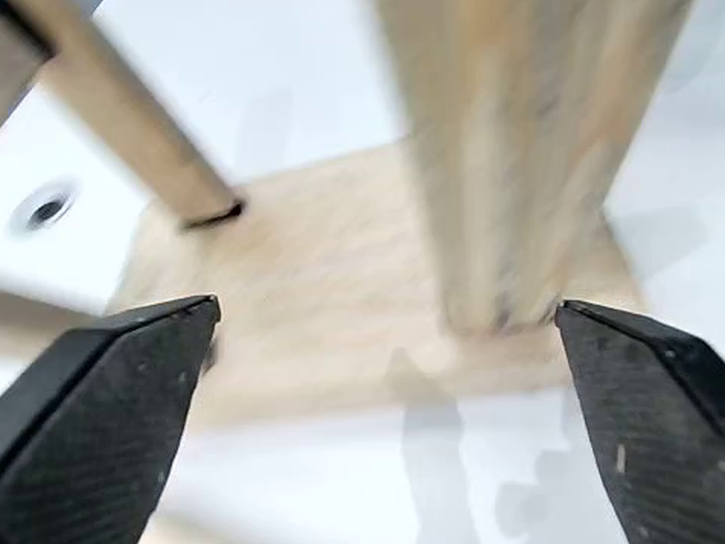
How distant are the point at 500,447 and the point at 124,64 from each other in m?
0.211

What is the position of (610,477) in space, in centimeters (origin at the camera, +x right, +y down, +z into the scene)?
(4.3, 3.6, 7.5)

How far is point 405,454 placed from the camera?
17.3cm

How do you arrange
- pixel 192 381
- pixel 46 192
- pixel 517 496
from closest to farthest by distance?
1. pixel 192 381
2. pixel 517 496
3. pixel 46 192

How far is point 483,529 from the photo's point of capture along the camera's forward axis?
0.496 ft

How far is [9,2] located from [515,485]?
236mm

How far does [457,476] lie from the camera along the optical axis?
16.3 cm

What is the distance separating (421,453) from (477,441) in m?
0.022

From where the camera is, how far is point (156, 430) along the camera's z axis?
0.261 feet

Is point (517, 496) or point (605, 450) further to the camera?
point (517, 496)

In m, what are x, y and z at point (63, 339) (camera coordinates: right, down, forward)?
(-0.044, 0.010, 0.072)

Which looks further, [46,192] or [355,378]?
[46,192]

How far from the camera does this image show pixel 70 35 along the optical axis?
0.178m

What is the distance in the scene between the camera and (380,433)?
0.181 metres

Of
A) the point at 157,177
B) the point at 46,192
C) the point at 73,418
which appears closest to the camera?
the point at 73,418

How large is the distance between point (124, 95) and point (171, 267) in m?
0.086

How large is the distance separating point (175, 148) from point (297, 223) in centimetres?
6.3

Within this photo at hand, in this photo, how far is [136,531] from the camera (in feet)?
0.243

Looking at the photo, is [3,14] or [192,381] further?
[3,14]

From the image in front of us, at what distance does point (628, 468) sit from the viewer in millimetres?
69

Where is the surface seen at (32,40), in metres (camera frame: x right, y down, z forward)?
(-0.114, -0.080, 0.172)

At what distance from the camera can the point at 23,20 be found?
6.66 inches

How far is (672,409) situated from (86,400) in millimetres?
78
